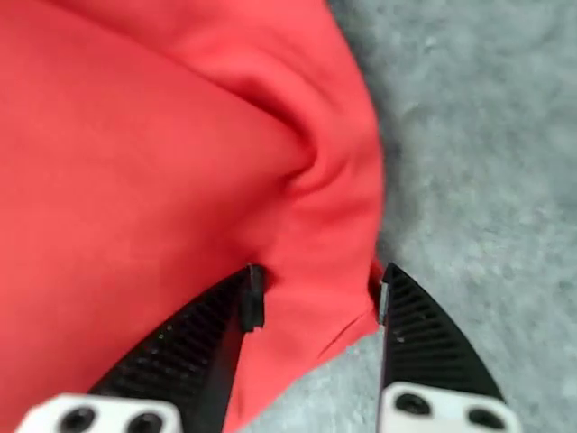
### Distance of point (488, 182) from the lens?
It's roughly 0.124 metres from the lens.

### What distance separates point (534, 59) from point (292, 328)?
Close to 0.108 metres.

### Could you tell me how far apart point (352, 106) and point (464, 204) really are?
My estimate is 0.047 metres.

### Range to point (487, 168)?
Somewhere near 0.123 metres.

